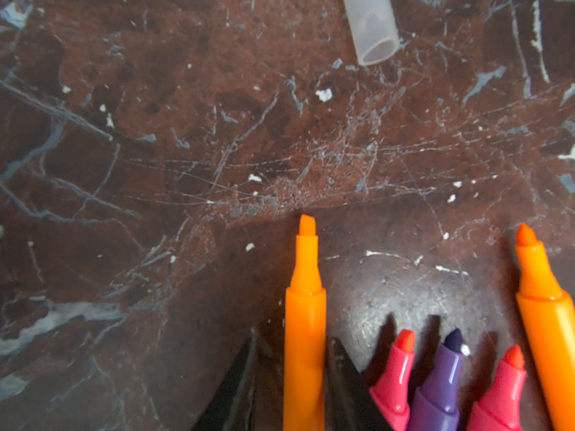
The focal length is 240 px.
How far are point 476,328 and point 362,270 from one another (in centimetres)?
5.3

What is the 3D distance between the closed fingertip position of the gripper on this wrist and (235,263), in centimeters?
3.9

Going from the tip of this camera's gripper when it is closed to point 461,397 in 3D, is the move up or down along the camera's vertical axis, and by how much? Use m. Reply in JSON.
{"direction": "down", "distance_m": 0.021}

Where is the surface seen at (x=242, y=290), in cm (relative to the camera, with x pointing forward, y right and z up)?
(9.8, -1.8, -2.8)

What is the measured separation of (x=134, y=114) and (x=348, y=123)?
0.085 meters

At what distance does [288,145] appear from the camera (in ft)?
0.318

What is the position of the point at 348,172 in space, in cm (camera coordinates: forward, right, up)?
(9.7, 2.5, 1.6)

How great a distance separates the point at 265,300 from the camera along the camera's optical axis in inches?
3.85

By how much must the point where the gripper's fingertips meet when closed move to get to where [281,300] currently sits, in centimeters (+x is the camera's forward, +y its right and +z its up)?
(0.2, -0.5, 1.8)

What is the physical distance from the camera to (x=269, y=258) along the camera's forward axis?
0.320ft

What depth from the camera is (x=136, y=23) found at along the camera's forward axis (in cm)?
9.6

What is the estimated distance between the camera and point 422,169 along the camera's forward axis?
0.320 ft

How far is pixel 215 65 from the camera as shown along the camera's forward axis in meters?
0.096

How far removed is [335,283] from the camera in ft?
0.322

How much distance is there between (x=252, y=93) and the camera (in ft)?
0.317

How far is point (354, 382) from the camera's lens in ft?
0.232

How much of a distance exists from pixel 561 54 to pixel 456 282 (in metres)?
0.099

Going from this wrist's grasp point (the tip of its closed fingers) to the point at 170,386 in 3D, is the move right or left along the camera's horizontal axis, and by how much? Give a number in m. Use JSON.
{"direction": "left", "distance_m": 0.049}

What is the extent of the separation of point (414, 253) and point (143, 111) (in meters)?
0.121

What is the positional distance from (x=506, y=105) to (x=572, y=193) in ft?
0.147

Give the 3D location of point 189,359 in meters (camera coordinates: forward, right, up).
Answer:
(0.098, -0.039, -0.054)

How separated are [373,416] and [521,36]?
14.3 centimetres
